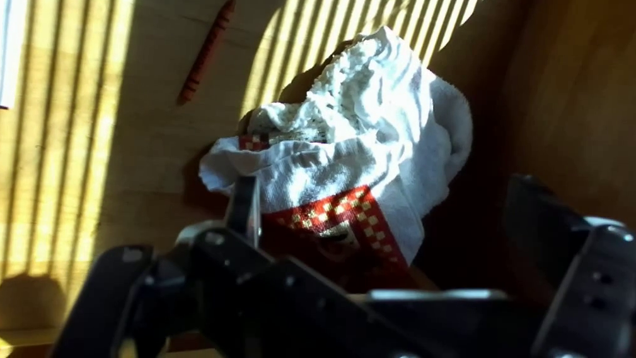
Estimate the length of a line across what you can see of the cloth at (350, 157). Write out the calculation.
True size ≈ 17.6 cm
Opposite edges: (290, 230), (425, 69)
Size in the image = sqrt((425 - 290)^2 + (230 - 69)^2) = 210 px
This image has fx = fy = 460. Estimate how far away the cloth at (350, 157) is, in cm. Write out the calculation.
Distance = focal length * true size / size in the image = 460 * 17.6 / 210 = 38.6 cm
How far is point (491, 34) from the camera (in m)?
0.46
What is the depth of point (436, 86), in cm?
43.2
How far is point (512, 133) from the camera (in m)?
0.48
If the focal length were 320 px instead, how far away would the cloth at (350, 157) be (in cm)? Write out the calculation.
Distance = focal length * true size / size in the image = 320 * 17.6 / 210 = 26.8 cm
